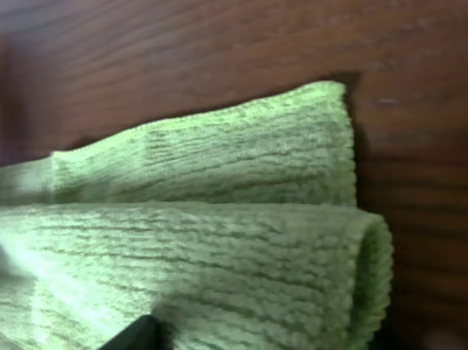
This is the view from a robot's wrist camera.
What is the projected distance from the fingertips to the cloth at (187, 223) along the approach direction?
17 mm
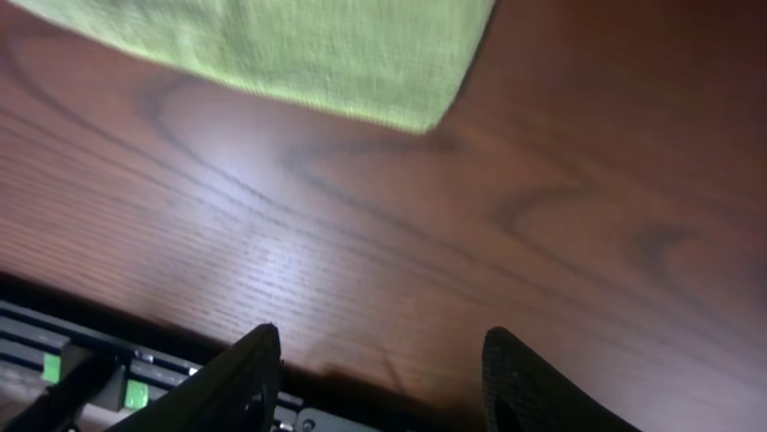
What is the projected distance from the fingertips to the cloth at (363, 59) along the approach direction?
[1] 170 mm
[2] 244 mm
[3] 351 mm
1
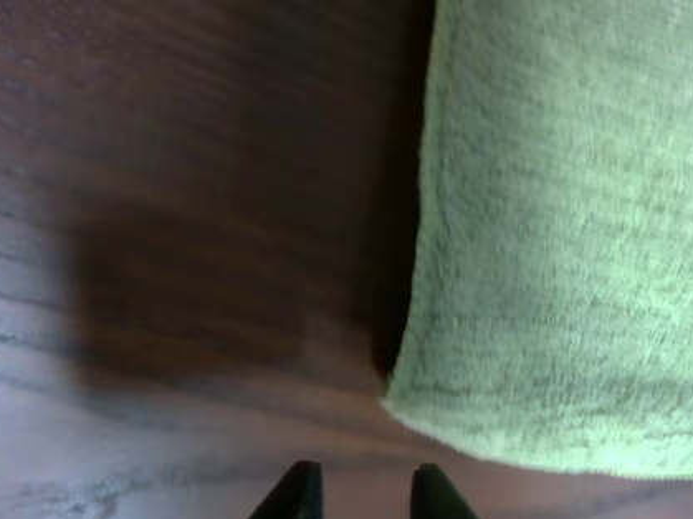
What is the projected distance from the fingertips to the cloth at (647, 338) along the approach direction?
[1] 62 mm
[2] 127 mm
1
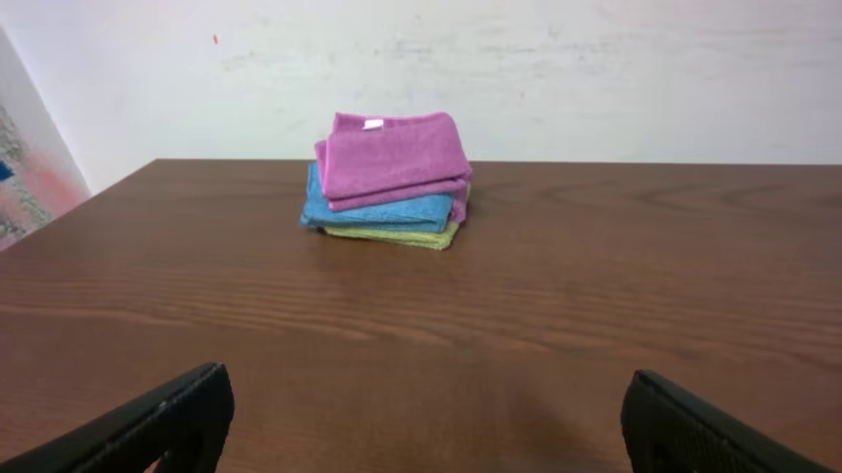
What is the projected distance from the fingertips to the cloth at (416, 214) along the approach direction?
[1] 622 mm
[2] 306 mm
2
